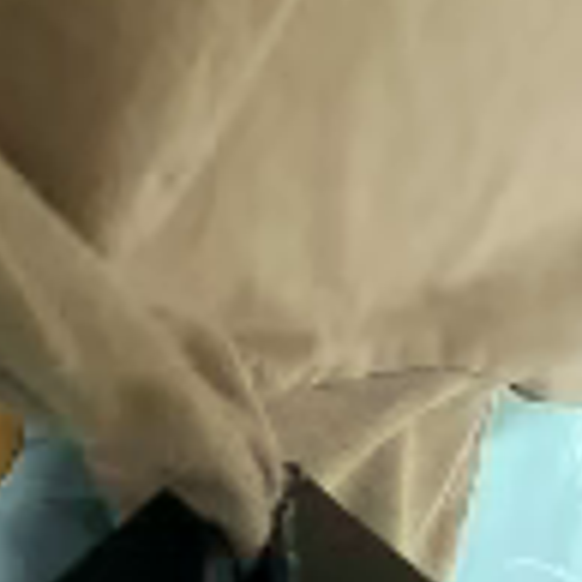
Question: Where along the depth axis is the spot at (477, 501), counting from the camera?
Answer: About 38.8 cm

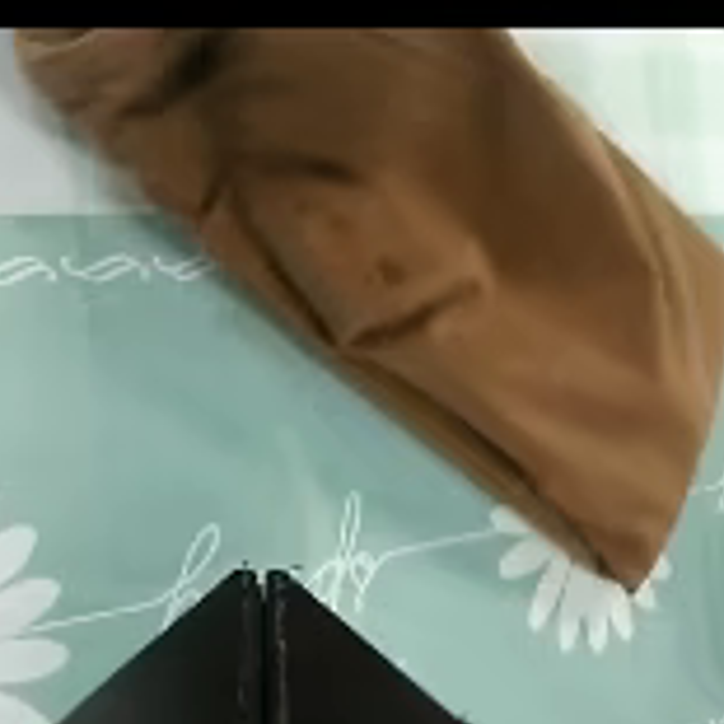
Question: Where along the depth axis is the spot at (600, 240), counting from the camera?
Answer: About 46.5 cm

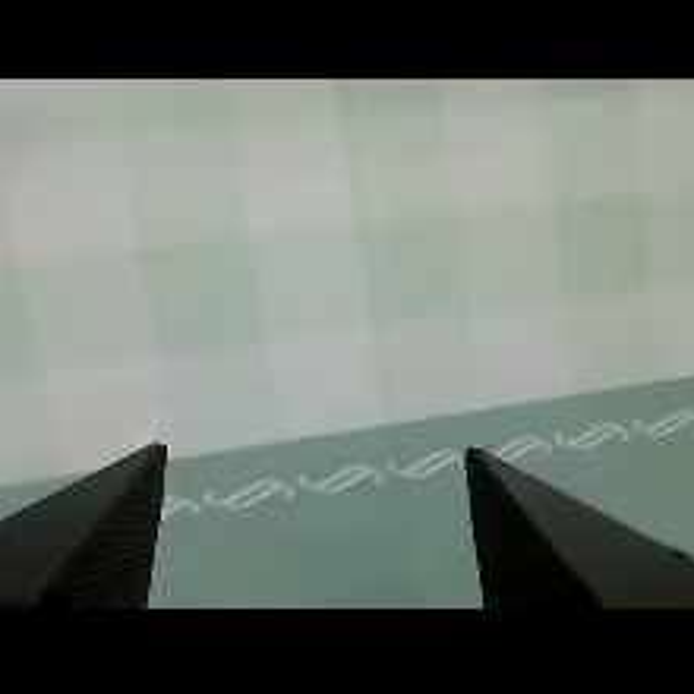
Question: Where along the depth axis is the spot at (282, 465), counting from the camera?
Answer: About 27.8 cm

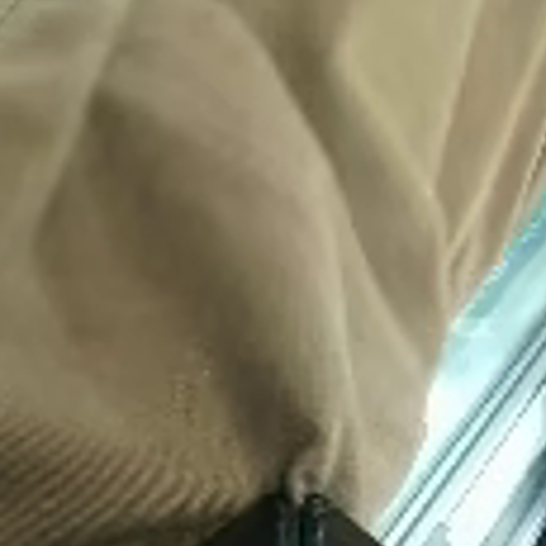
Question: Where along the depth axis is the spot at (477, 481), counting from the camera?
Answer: About 53.7 cm

